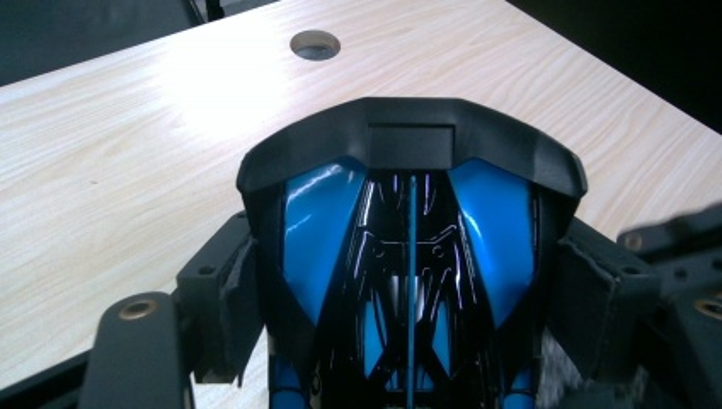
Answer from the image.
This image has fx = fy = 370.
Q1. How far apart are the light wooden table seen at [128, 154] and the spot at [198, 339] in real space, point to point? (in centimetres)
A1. 25.5 centimetres

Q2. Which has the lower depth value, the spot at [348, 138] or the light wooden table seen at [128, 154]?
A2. the spot at [348, 138]

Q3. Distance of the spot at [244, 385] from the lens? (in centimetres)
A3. 19.9 centimetres

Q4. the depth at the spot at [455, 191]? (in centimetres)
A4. 7.1 centimetres

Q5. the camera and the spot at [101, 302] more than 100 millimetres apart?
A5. yep

